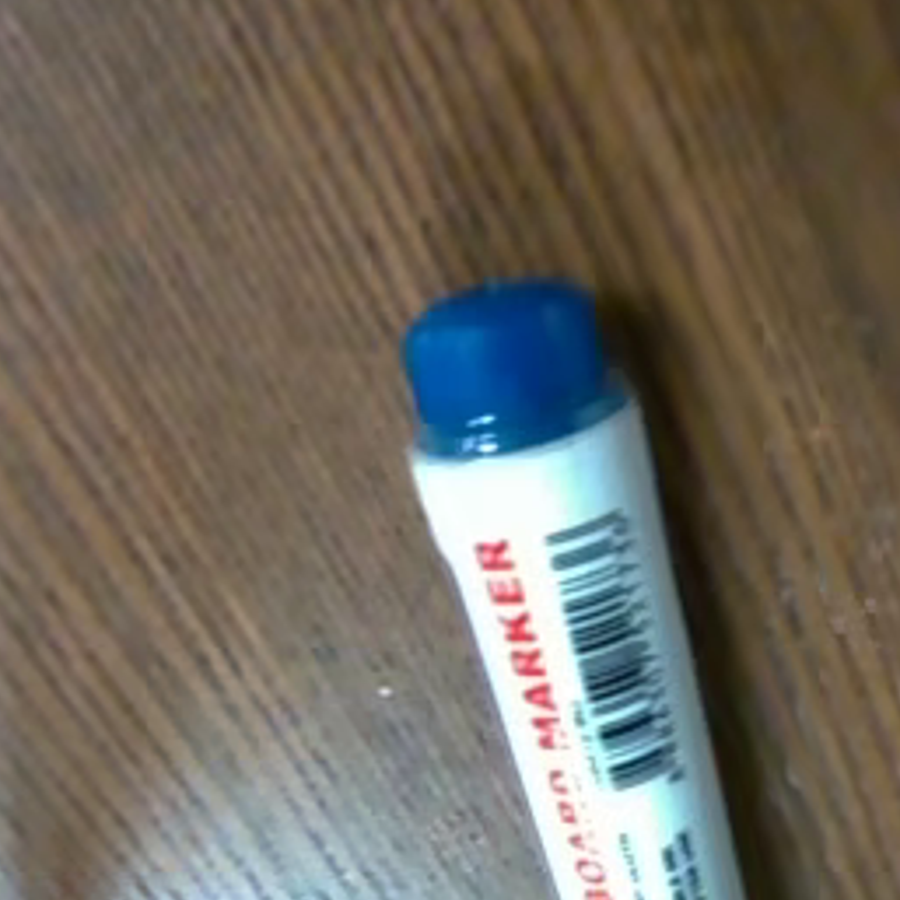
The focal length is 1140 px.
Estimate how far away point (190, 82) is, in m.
0.08
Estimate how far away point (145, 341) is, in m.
0.08
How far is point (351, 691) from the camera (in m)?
0.10
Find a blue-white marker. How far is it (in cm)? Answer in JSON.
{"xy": [537, 485], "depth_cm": 7.3}
